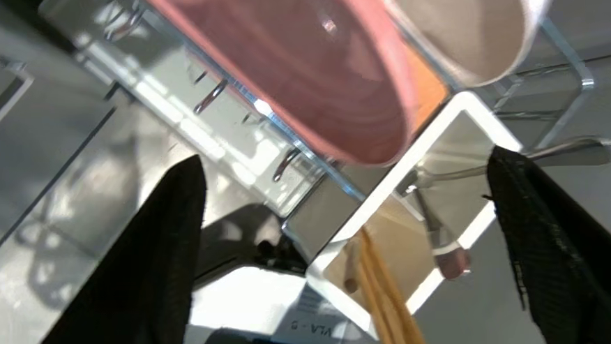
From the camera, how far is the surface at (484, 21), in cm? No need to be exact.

29 centimeters

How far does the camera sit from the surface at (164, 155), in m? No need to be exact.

0.82 meters

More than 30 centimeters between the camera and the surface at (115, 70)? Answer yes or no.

Yes

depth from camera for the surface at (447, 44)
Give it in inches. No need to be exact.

12 inches

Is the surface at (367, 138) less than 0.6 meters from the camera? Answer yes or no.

Yes

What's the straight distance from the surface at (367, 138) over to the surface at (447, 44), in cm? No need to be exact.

10 centimeters

